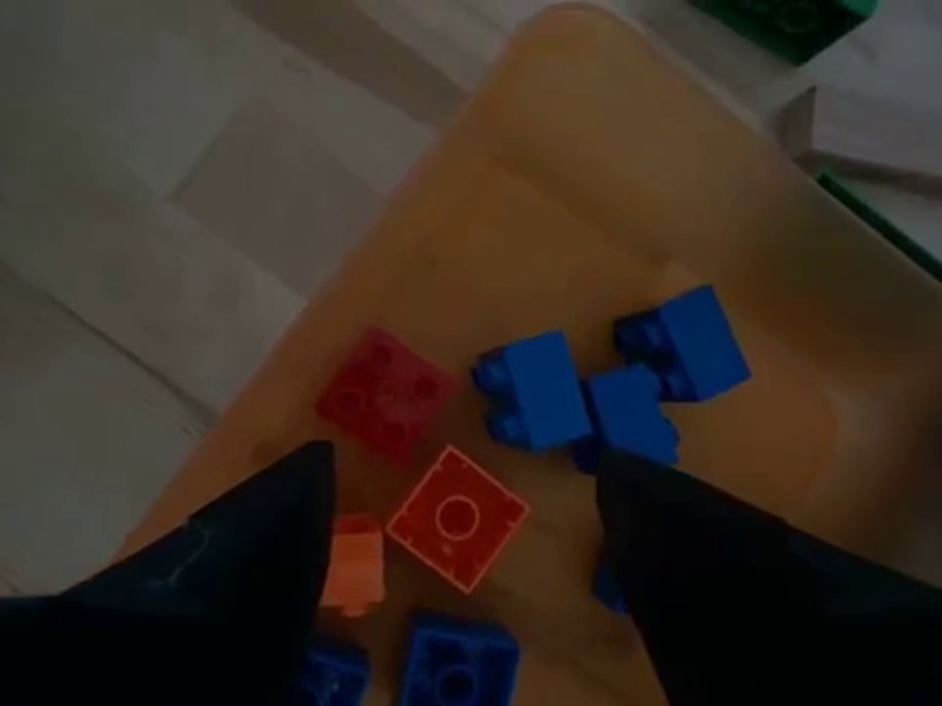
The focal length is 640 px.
- After mirroring the image left-to-right, would the small blue brick at 676,336 sit to the right or left of the small blue block at 523,373?
(A) left
(B) right
- A
- Measuring distance in pixels from the image's bottom edge, which of the small blue block at 523,373 or the small red square brick at 458,518 is farther?
(A) the small blue block
(B) the small red square brick
- A
- Reading the photo as a north-up map, which of the small blue brick at 676,336 or the small red square brick at 458,518 would you reach first when walking in from its northern edge?
(A) the small blue brick
(B) the small red square brick
- A
- From the camera's view, which side of the small blue block at 523,373 should you push, left or right, to slide it toward the small blue brick at 676,336?
(A) left
(B) right
- A
